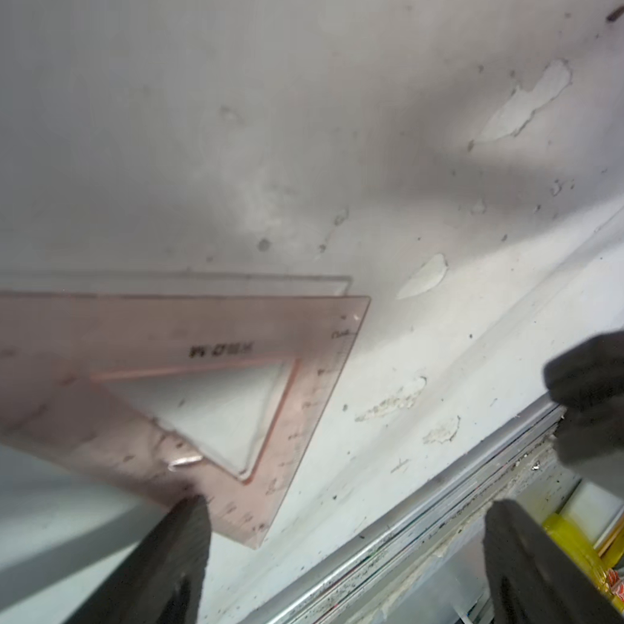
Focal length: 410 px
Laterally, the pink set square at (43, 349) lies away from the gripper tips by 4.5 cm left.
